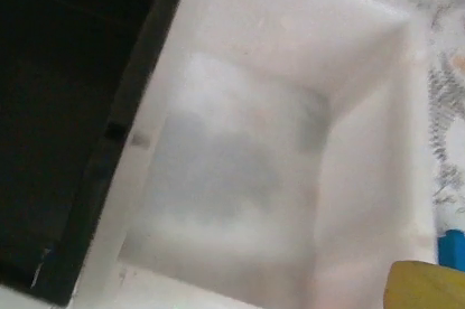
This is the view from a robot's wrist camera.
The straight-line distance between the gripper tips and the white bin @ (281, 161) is 17.2 centimetres.
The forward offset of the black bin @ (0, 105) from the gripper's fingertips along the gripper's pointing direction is 14.7 centimetres.
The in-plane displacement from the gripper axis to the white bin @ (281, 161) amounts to 6.1 centimetres right and 5.6 centimetres down.
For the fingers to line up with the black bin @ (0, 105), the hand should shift 9.5 centimetres left.
